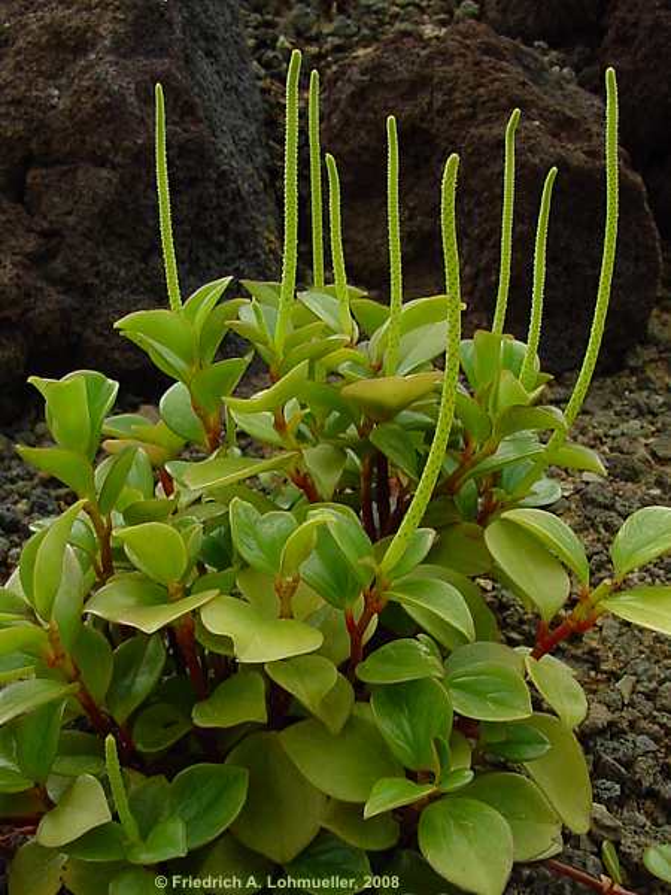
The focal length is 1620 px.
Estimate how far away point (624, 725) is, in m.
0.66
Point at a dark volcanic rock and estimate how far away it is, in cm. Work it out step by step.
Location: (473, 127)
Edge pixels: (348, 61), (646, 321)
Size in pixels = sqrt((646 - 348)^2 + (321 - 61)^2) = 395 px
Actual size: about 23.8 cm
Depth = focal length * actual size / size in pixels = 1620 * 23.8 / 395 = 97.6 cm
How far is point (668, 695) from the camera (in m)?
0.67
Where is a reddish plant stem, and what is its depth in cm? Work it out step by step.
Location: (586, 879)
Edge pixels: (545, 862), (634, 894)
Size in pixels = sqrt((634 - 545)^2 + (894 - 862)^2) = 95 px
Actual size: about 3.3 cm
Depth = focal length * actual size / size in pixels = 1620 * 3.3 / 95 = 56.3 cm
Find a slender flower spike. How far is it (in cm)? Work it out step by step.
Location: (449, 376)
Edge pixels: (389, 570), (458, 158)
Size in pixels = sqrt((458 - 389)^2 + (570 - 158)^2) = 418 px
Actual size: about 13.0 cm
Depth = focal length * actual size / size in pixels = 1620 * 13.0 / 418 = 50.4 cm
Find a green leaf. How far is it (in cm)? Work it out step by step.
Location: (275, 800)
Edge pixels: (258, 733), (290, 859)
Size in pixels = sqrt((290 - 258)^2 + (859 - 733)^2) = 130 px
Actual size: about 4.2 cm
Depth = focal length * actual size / size in pixels = 1620 * 4.2 / 130 = 52.3 cm
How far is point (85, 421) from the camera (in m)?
0.56
